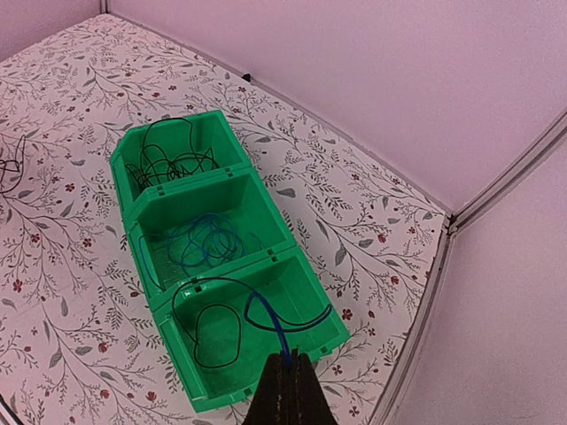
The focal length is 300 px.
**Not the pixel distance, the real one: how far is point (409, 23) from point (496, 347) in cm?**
49.3

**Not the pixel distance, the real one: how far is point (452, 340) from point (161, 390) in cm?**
40.3

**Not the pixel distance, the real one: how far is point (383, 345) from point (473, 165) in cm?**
37.7

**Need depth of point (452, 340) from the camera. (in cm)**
37.7

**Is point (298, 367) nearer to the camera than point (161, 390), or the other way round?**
point (298, 367)

